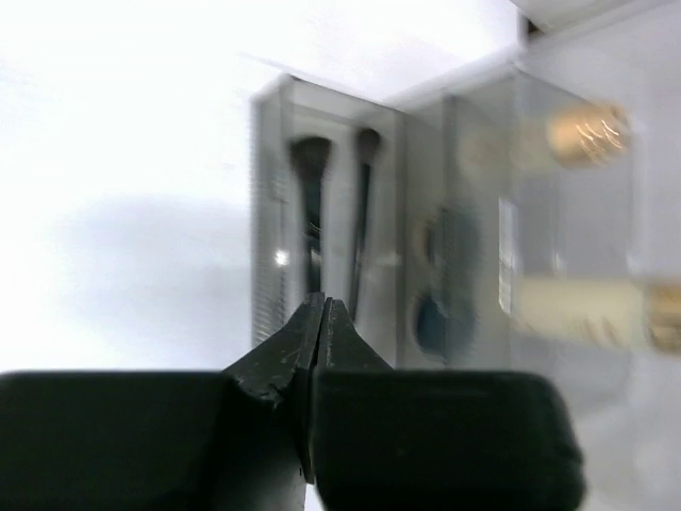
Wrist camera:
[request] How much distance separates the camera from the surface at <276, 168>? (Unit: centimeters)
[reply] 33.5 centimeters
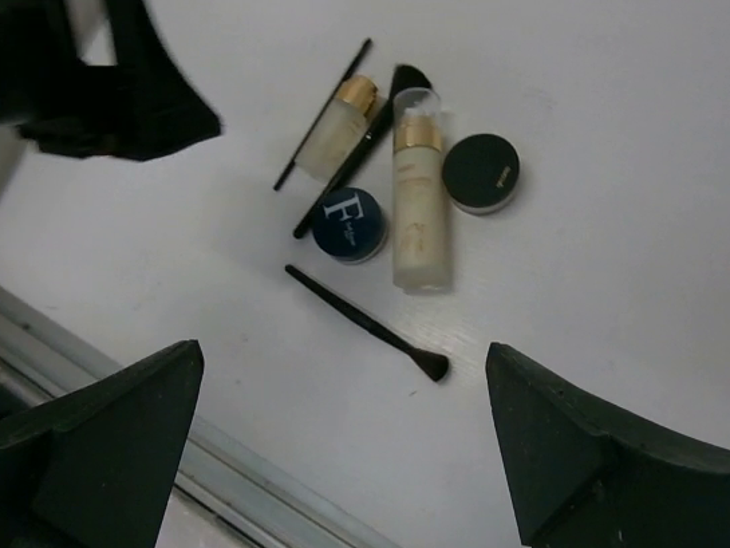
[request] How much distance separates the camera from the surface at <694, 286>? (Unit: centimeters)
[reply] 38.3 centimeters
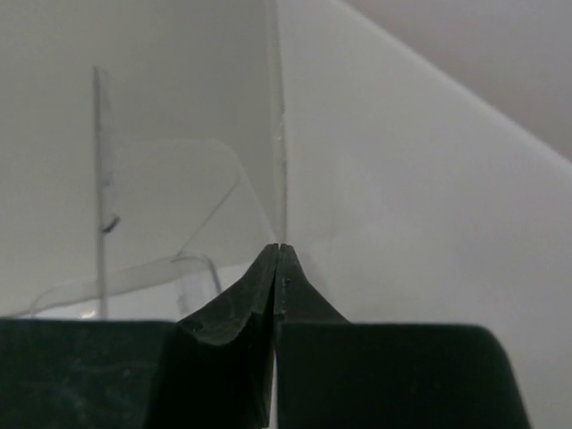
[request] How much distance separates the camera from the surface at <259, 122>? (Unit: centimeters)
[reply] 57.5 centimeters
